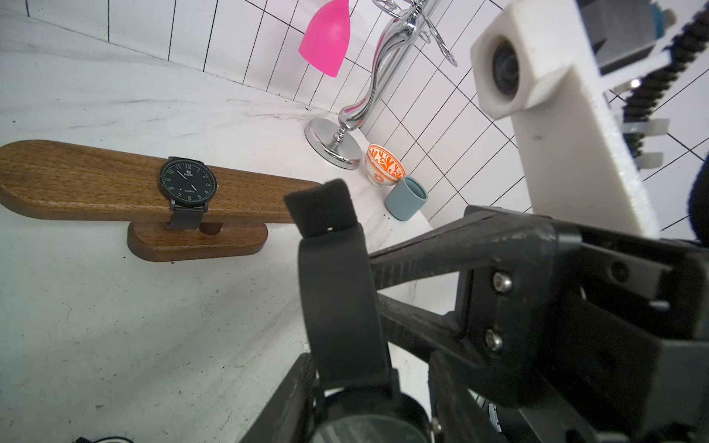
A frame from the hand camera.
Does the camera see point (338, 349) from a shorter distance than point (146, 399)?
yes
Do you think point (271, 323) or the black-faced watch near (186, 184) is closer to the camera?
black-faced watch near (186, 184)
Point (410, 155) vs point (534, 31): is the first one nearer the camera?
no
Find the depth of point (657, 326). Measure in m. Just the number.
0.067
